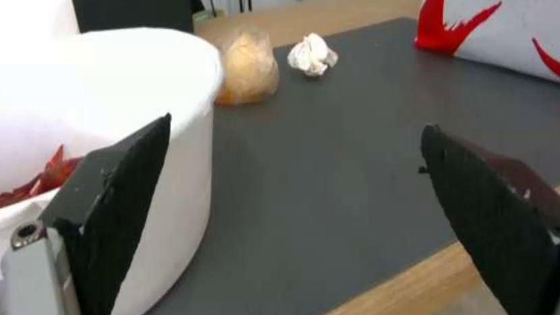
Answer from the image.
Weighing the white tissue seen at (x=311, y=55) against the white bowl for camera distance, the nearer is the white bowl.
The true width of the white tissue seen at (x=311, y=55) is five centimetres.
